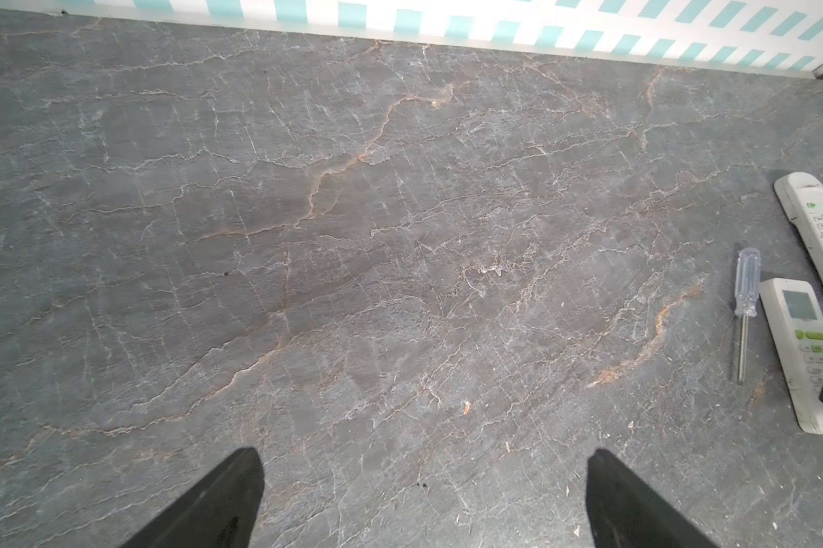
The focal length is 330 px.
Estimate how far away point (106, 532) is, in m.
0.18
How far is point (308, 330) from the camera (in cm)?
23.3
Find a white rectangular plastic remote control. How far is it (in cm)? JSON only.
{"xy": [790, 302], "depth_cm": 33.3}
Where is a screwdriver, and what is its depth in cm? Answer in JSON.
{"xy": [747, 263], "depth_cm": 34.6}
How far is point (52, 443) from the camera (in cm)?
18.5
